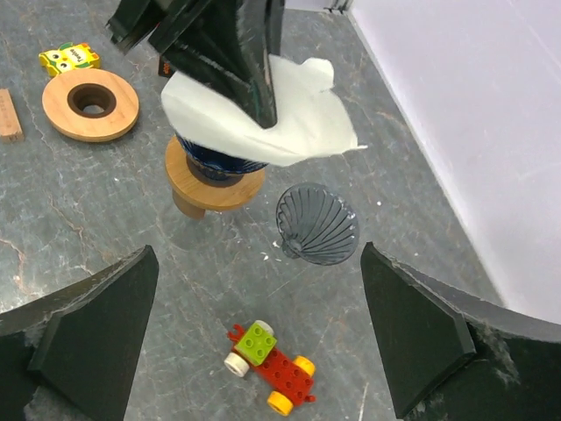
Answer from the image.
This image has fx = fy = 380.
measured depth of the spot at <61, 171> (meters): 0.463
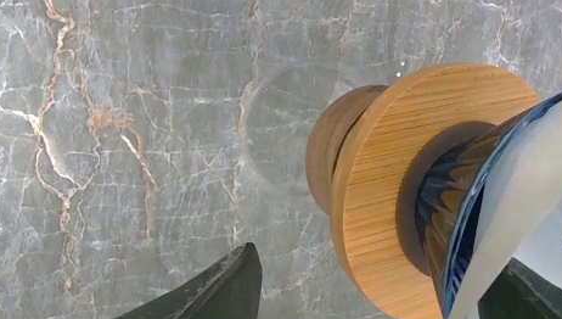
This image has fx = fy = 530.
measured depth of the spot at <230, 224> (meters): 0.313
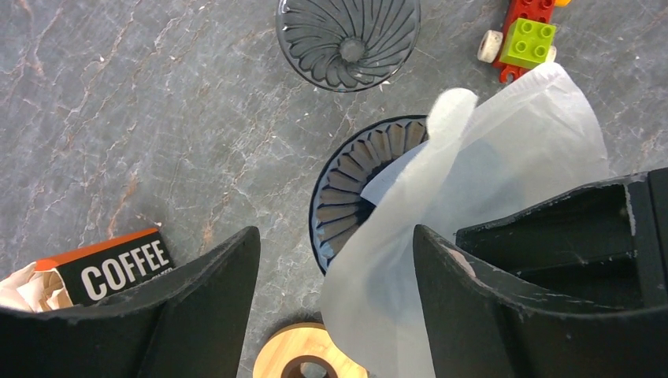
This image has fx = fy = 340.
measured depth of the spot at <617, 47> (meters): 0.318
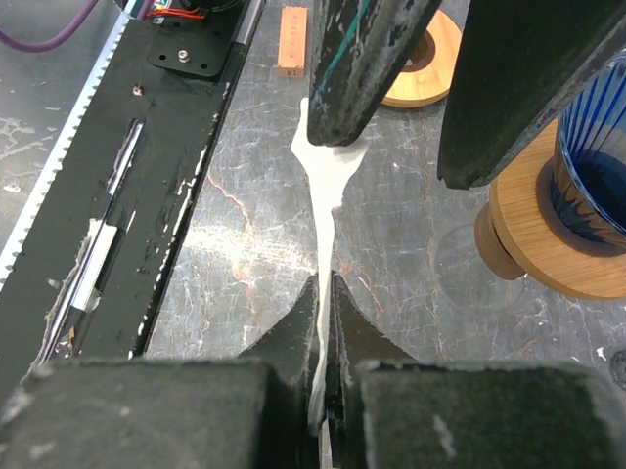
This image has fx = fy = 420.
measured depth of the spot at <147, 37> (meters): 0.412
